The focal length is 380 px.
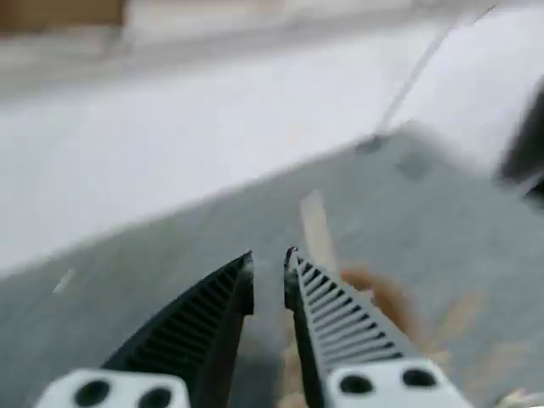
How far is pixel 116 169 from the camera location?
0.438 m

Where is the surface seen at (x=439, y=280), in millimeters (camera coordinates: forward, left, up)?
(463, -201, -94)

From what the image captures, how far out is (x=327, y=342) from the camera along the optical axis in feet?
0.284

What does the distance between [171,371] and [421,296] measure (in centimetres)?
42.0

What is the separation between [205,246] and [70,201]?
0.526ft

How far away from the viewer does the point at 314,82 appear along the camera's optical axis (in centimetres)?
52.6

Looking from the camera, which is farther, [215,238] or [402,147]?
[402,147]

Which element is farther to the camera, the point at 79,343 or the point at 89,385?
the point at 79,343

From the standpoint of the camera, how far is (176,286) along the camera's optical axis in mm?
438

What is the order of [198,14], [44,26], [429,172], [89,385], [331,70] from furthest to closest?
[429,172] > [331,70] > [198,14] > [44,26] > [89,385]

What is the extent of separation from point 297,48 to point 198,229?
0.261m

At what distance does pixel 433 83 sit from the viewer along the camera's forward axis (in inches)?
27.17

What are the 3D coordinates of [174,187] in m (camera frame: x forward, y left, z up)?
(0.502, 0.128, 0.021)

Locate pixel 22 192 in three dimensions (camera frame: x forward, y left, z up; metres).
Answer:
(0.394, 0.255, 0.011)

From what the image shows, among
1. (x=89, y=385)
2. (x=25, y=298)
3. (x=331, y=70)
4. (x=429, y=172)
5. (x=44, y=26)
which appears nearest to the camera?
(x=89, y=385)

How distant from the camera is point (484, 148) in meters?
0.995

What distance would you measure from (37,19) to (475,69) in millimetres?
731

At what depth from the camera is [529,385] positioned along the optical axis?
379 millimetres

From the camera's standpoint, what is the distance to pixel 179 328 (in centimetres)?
9.4

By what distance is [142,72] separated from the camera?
385 mm

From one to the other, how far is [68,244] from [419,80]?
1.947ft

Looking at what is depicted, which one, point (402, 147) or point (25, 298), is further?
point (402, 147)

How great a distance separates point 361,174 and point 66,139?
1.332 ft
